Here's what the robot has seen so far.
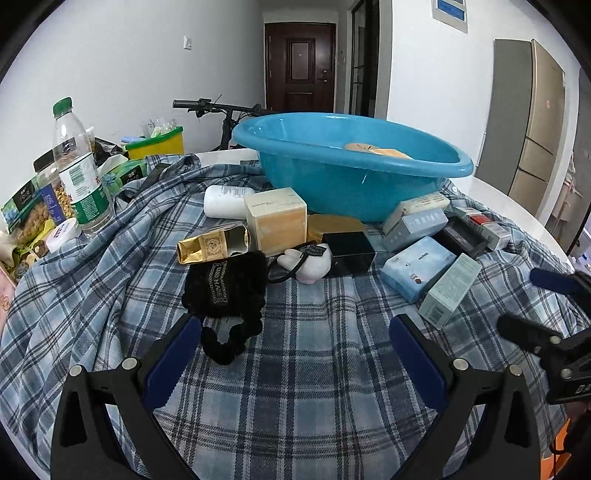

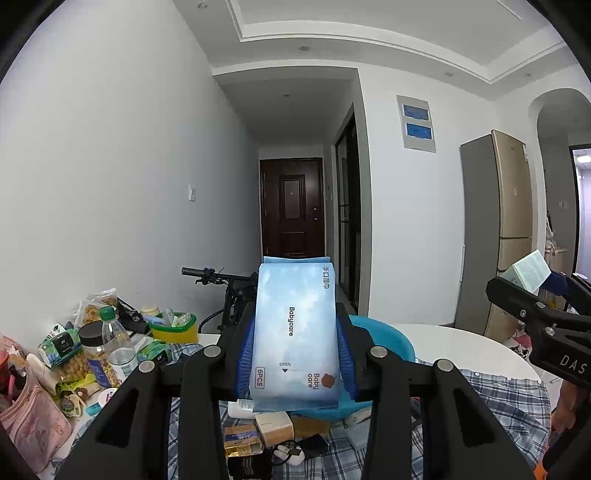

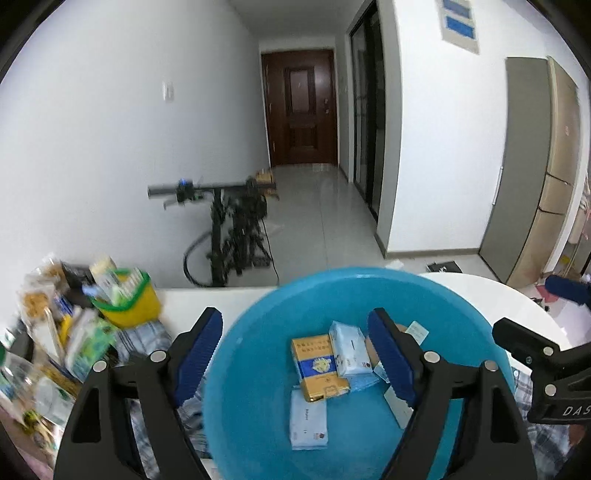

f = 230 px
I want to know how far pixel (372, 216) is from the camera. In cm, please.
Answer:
222.3
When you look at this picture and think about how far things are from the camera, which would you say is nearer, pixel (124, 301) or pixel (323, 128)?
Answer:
pixel (124, 301)
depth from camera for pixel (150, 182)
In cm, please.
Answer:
82.6
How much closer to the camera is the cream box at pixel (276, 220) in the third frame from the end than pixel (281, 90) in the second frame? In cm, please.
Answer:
175.7
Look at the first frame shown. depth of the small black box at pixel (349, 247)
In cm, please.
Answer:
18.7
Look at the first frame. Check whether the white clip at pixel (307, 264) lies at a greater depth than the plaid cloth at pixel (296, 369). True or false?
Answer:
true
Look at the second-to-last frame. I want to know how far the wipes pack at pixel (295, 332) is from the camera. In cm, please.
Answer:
10.2
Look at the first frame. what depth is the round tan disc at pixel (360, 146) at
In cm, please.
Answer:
38.3
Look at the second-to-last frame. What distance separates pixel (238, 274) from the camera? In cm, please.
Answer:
258.1
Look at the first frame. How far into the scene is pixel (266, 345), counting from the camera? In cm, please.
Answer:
15.2
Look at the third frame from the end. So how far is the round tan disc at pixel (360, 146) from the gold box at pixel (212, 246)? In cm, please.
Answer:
34.7
